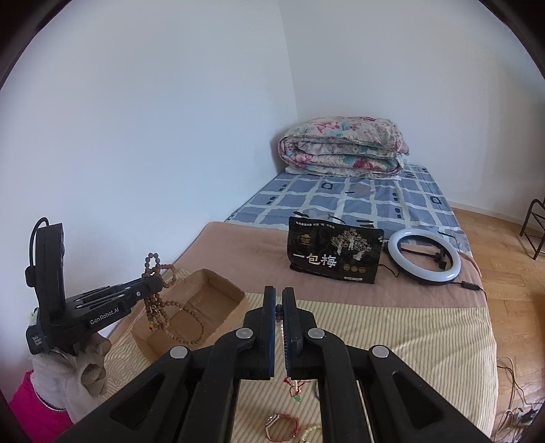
Check whether the distance from the camera to the box seen at (204, 307) exceeds 94 cm. Reply YES or NO.
NO.
Check whether the distance from the camera to pixel (190, 208) exceeds 38 cm. Reply YES or NO.
YES.
What's the distance to the black snack bag seen at (336, 254) from the camera position?
Approx. 49.1 cm.
Which is nearer in depth, the folded floral quilt seen at (344, 147) or the striped cloth seen at (392, 337)?
The striped cloth.
Next, the distance between the box seen at (204, 307) and the striped cloth seen at (392, 337).
Approx. 43.8 cm.
What's the depth of the red tassel seen at (295, 387) in this frame?
Approx. 30.9 cm.
